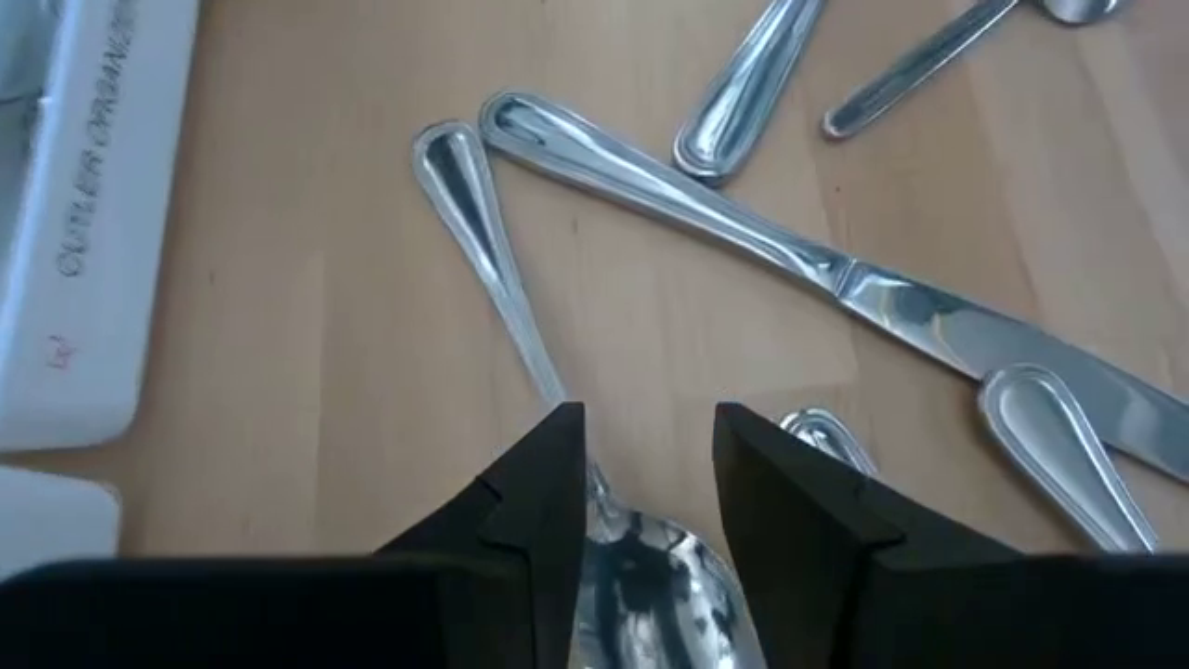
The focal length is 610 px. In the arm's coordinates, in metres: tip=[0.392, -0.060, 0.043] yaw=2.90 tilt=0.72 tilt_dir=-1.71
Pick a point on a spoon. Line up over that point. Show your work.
Spoon: at (662, 616)
Where the gripper would land: (648, 472)
Error right in the picture ≈ 0.003 m
Error up in the picture ≈ -0.032 m
Picture right, in the arm's axes = (cos(yaw), sin(yaw)) = (cos(2.90), sin(2.90)) = (-0.971, 0.239)
Picture up, in the arm's axes = (-sin(yaw), cos(yaw)) = (-0.239, -0.971)
Move = error right × picture right + error up × picture up = 0.003 × (-0.971, 0.239) + (-0.032) × (-0.239, -0.971) = (0.005, 0.032) m
Goal = tip + move = (0.392, -0.060) + (0.005, 0.032) = (0.397, -0.028) m
Distance to move = √(0.005² + 0.032²) = 0.032 m
Already lined up (within 0.02 m)? 0.032 ≥ 0.02, so no
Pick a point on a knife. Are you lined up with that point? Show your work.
Knife: at (972, 337)
Where the gripper would land: (648, 472)
Error right in the picture ≈ 0.083 m
Error up in the picture ≈ 0.032 m
Picture right, in the arm's axes = (cos(yaw), sin(yaw)) = (cos(2.90), sin(2.90)) = (-0.971, 0.239)
Picture up, in the arm's axes = (-sin(yaw), cos(yaw)) = (-0.239, -0.971)
Move = error right × picture right + error up × picture up = 0.083 × (-0.971, 0.239) + 0.032 × (-0.239, -0.971) = (-0.088, -0.011) m
Goal = tip + move = (0.392, -0.060) + (-0.088, -0.011) = (0.304, -0.071) m
Distance to move = √((-0.088)² + (-0.011)²) = 0.089 m
Lined up (within 0.02 m)? 0.089 ≥ 0.02, so no
